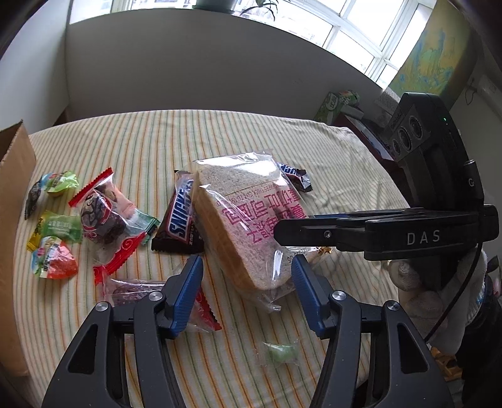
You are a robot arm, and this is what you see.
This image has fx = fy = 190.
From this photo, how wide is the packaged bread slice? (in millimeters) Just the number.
82

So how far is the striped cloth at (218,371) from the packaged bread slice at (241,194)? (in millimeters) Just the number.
128

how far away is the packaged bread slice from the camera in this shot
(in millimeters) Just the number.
135

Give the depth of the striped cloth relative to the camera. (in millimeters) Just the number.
96

